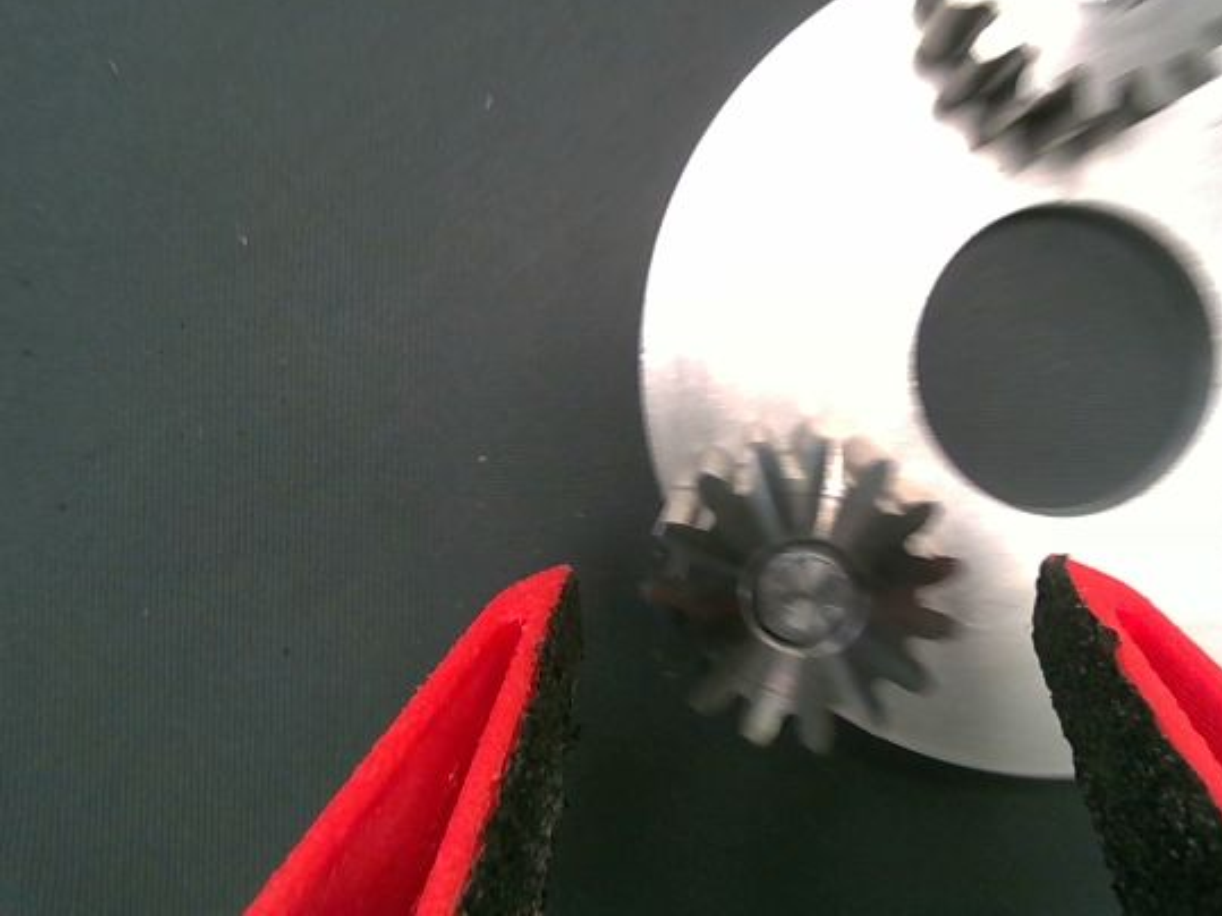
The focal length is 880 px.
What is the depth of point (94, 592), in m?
0.148
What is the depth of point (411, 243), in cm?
14.6
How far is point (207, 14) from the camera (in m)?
0.145
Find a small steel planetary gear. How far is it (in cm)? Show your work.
Position in the image: (787, 563)
Edges: (747, 452), (859, 715)
Span in pixels = √((859 - 747)² + (715 - 452)²) = 286 px
Real span ≈ 3.7 cm
Depth = focal length × real span / span in pixels = 880 × 3.7 / 286 = 11.4 cm
